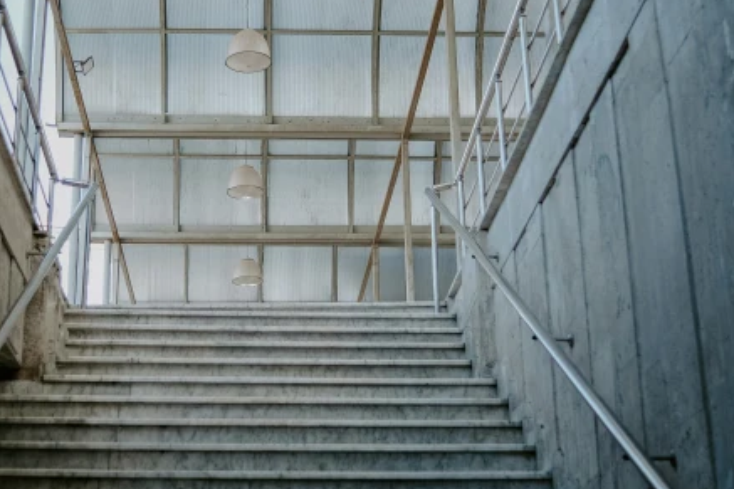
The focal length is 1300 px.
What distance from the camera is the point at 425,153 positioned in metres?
23.2

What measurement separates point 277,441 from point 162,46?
13564 millimetres

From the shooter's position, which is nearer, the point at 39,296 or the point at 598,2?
the point at 598,2

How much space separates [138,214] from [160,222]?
17.0 inches

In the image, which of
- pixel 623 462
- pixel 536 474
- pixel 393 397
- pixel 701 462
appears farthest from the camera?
pixel 393 397

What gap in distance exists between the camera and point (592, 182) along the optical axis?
6736 millimetres

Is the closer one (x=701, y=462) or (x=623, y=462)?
(x=701, y=462)

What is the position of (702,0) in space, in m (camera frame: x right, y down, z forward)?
(1.20, -0.87, 4.74)

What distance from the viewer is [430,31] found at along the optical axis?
16.9 m

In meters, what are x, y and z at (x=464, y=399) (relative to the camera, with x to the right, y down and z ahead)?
(0.62, 0.99, 8.44)

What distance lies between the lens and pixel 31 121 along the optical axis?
10676 millimetres

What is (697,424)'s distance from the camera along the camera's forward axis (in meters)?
5.15

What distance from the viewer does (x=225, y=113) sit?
69.4 ft

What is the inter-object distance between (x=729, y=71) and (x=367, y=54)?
54.1 ft

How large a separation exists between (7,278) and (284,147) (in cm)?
1438

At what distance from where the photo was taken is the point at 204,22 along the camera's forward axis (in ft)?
66.1

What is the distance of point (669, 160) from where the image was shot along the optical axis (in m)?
5.50

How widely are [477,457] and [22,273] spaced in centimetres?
383

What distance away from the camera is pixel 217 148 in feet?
75.3

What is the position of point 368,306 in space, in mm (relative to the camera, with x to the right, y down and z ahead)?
(11, 530, 11167)

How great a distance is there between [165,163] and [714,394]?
62.3 ft

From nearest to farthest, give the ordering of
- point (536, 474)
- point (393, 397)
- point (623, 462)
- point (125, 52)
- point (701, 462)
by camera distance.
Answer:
1. point (701, 462)
2. point (623, 462)
3. point (536, 474)
4. point (393, 397)
5. point (125, 52)

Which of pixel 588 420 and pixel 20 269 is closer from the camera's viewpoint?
pixel 588 420
